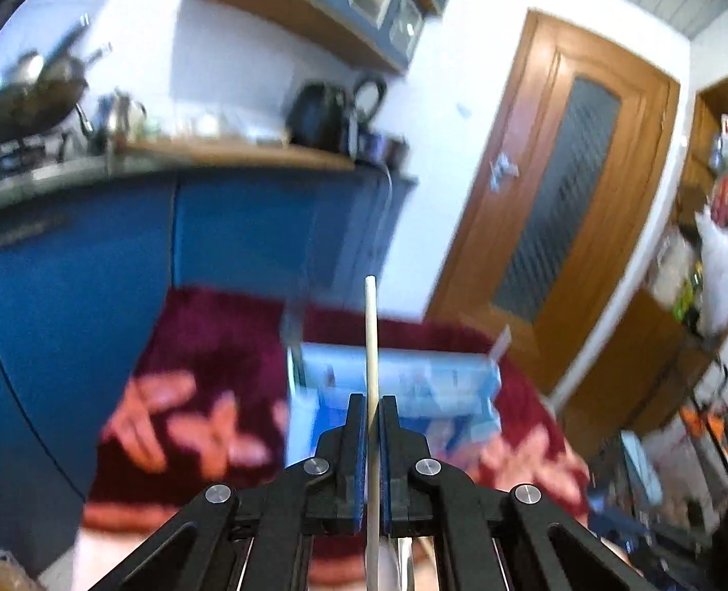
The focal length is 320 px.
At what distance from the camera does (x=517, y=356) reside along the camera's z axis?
151.7 centimetres

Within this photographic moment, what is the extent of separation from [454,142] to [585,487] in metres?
1.48

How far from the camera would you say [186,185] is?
47.4 cm

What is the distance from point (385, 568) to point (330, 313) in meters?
0.39

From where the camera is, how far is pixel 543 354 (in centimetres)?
144.9

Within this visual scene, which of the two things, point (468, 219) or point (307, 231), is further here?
point (468, 219)

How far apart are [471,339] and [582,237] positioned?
1113 mm

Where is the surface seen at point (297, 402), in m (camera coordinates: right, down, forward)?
(-0.045, 0.071, 0.201)

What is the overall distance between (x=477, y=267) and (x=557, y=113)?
0.88 meters

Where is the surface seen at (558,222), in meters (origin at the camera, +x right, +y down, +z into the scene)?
(0.896, -0.356, 1.255)

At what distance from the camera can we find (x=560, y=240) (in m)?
1.27

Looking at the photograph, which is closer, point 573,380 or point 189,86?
point 189,86

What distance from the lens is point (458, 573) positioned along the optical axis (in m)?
0.04

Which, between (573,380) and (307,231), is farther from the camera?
(573,380)

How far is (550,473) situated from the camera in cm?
30.4

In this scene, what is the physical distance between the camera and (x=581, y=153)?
1.10 meters

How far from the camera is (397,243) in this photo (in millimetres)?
1648
